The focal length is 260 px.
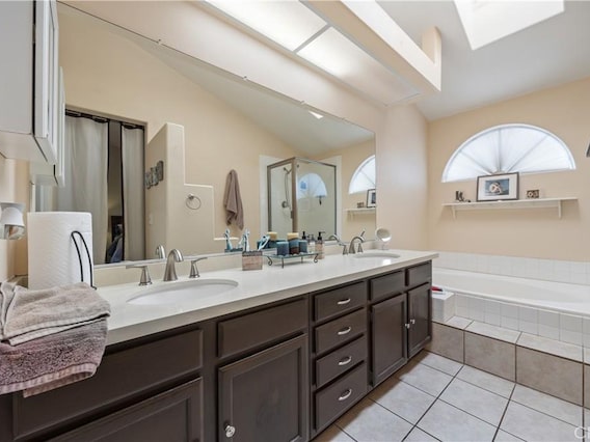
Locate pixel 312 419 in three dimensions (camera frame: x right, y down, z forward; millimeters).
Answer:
(86, 950, 1219)

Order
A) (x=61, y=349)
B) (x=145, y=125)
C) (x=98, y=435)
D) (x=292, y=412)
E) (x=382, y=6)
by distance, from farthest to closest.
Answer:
(x=382, y=6), (x=145, y=125), (x=292, y=412), (x=98, y=435), (x=61, y=349)

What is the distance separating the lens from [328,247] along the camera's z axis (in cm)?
225

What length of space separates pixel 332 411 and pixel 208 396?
0.74 m

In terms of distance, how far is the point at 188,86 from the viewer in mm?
1481

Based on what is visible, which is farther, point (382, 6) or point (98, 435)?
point (382, 6)

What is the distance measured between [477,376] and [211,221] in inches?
86.3

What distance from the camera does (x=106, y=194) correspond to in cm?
126

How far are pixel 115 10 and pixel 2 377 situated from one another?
149 cm

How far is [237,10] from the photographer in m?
1.55

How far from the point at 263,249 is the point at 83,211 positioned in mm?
951

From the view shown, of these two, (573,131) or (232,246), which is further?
(573,131)

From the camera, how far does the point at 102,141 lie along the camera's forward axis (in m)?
1.26

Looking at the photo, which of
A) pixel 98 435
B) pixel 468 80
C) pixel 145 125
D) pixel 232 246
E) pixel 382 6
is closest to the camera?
pixel 98 435

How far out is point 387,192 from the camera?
8.92ft

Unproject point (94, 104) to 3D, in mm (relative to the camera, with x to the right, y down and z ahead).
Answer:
(-920, -538, 1234)

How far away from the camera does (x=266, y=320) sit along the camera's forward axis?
1033 millimetres

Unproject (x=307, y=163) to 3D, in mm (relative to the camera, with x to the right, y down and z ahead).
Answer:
(110, -455, 2021)

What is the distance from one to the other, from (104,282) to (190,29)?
139 centimetres

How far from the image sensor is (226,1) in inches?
58.5

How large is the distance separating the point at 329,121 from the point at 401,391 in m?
2.12

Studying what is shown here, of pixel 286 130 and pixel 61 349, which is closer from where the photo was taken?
pixel 61 349

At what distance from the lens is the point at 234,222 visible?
163 cm
